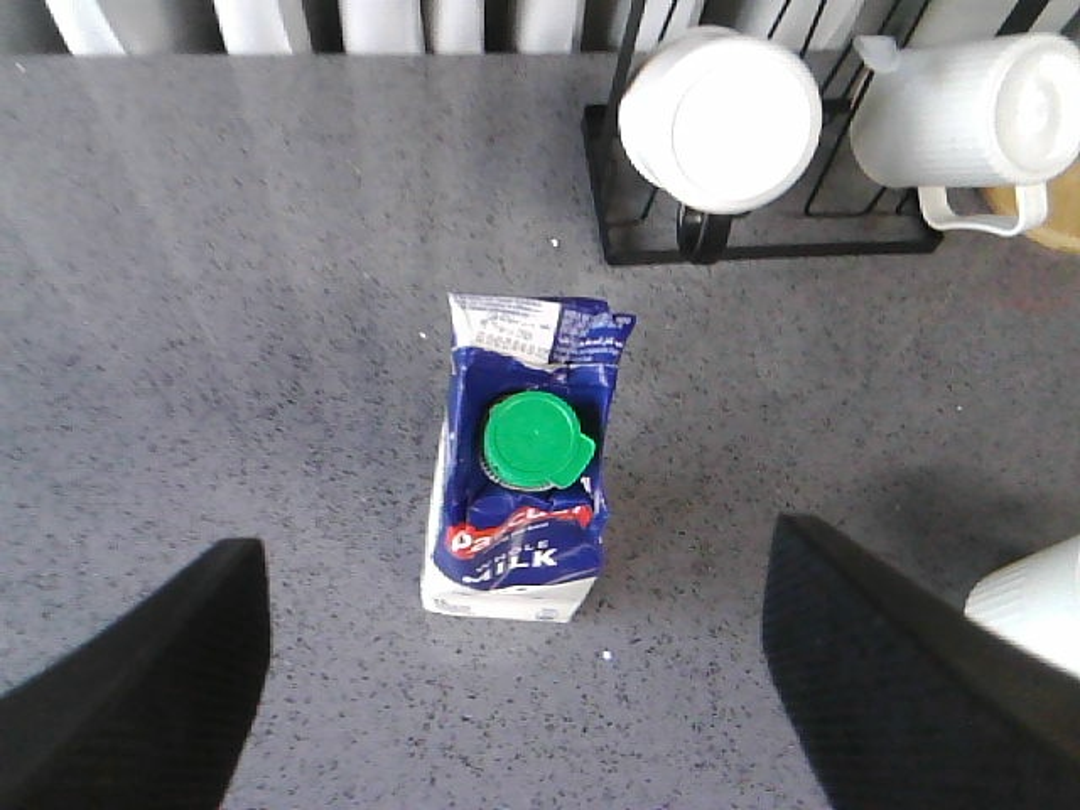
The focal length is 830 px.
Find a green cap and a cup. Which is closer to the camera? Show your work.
Green cap: at (537, 448), depth ≈ 27.2 cm
Cup: at (721, 108), depth ≈ 41.2 cm
Compare the depths: 27.2 < 41.2
Closer: green cap
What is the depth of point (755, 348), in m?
0.529
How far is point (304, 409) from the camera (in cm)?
48.2
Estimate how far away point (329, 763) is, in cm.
39.8
